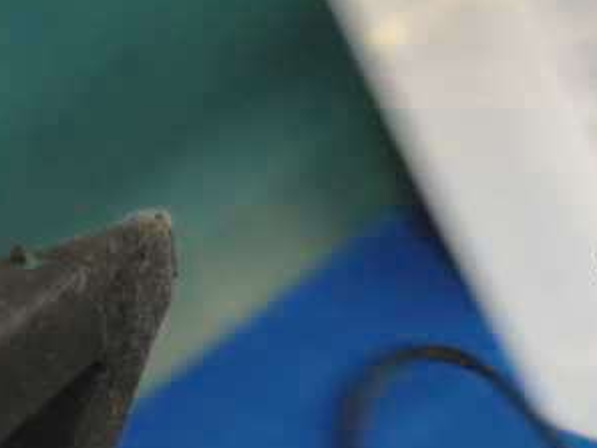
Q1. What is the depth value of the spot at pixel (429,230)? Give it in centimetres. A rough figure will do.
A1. about 38 cm

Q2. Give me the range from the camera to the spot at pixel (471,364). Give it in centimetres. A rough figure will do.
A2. about 35 cm

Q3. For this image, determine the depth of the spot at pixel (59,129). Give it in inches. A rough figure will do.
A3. about 12 in

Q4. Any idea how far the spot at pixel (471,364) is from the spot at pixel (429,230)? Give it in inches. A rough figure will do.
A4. about 2 in

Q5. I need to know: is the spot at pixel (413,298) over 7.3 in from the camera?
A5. yes

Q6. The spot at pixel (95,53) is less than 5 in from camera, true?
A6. no

